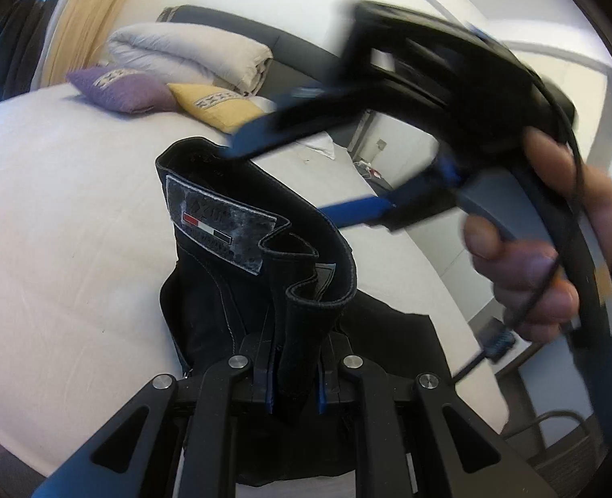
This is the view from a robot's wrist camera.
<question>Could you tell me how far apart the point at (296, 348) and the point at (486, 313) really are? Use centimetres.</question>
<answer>177.2 centimeters</answer>
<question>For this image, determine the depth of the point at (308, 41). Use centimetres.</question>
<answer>149.0 centimeters</answer>
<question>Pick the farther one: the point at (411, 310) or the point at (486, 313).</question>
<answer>the point at (486, 313)</answer>
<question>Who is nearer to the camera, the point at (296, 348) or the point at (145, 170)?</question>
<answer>the point at (296, 348)</answer>
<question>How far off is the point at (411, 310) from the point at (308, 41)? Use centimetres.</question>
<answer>207.2 centimeters</answer>
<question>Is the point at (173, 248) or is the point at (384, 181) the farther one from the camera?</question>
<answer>the point at (384, 181)</answer>
